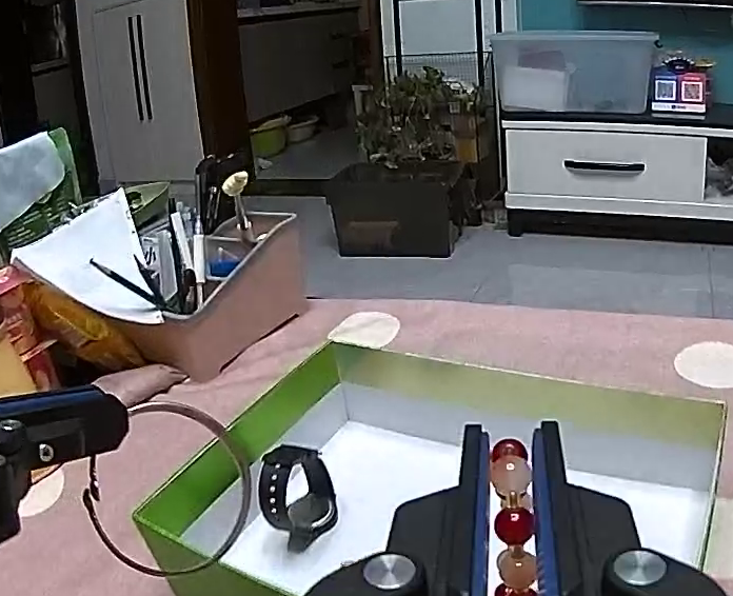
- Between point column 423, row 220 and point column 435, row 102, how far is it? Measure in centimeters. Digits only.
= 40.8
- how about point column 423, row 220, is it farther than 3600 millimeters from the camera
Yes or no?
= No
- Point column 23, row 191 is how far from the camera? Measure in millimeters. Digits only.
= 677
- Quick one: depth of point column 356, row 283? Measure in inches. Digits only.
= 73.2
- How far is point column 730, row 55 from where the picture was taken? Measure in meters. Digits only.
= 1.730
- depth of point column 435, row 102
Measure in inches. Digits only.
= 79.3
